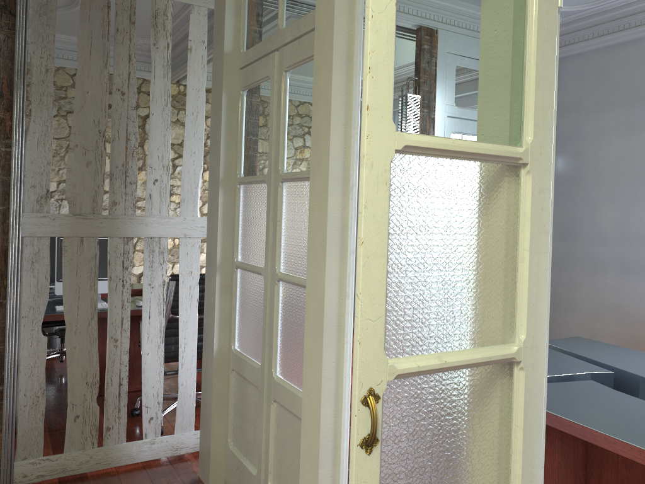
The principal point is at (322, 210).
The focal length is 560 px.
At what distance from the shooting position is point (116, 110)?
302 centimetres

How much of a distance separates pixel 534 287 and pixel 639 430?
135 centimetres

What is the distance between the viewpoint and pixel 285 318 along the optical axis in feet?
7.82

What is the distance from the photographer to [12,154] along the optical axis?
2.75m

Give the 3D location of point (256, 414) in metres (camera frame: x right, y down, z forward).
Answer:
(-0.31, 0.96, 2.62)

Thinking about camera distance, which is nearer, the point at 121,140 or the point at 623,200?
the point at 121,140

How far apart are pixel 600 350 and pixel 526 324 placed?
8.58 ft

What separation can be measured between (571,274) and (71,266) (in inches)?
144

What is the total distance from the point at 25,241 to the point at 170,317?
1052 millimetres

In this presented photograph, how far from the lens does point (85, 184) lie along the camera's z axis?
295 centimetres

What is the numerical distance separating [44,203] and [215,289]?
97 centimetres

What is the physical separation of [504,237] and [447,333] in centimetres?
25

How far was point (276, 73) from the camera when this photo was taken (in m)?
2.51

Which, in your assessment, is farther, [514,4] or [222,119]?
[222,119]

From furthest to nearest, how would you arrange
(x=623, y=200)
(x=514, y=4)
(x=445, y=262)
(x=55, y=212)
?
(x=55, y=212) → (x=623, y=200) → (x=514, y=4) → (x=445, y=262)

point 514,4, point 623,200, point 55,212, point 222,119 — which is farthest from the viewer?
point 55,212

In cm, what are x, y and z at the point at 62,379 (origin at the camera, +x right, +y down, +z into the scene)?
(-213, 138, 457)

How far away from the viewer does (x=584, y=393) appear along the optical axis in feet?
8.41

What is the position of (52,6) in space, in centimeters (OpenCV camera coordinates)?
(-138, -104, 285)

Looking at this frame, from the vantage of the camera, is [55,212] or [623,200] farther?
[55,212]

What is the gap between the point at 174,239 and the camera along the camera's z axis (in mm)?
6062

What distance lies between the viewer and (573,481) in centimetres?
269

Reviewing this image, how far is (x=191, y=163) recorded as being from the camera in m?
3.22
